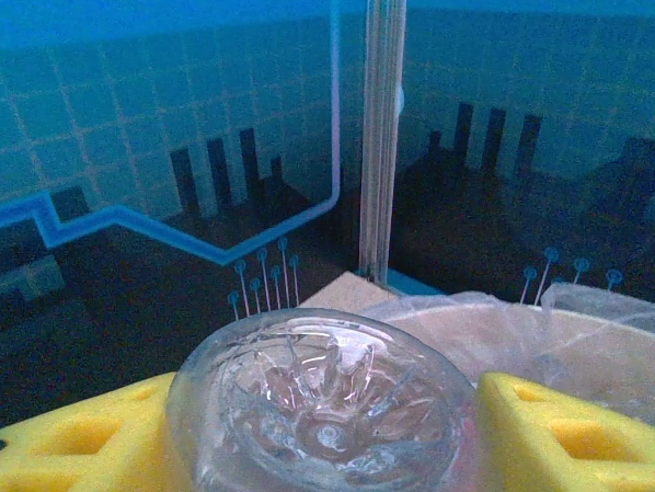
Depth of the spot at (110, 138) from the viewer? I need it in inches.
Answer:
14.8
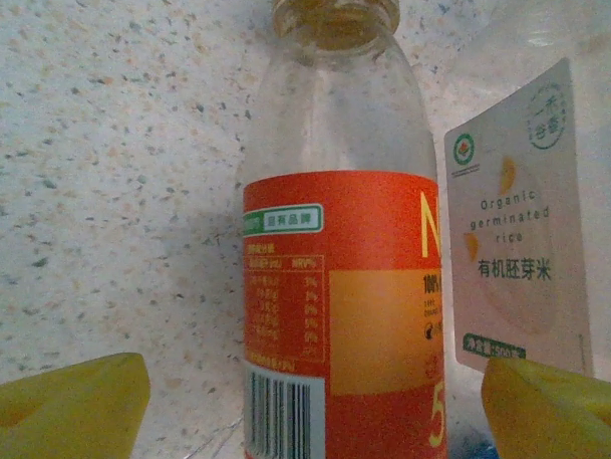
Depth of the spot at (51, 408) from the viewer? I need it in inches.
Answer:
2.6
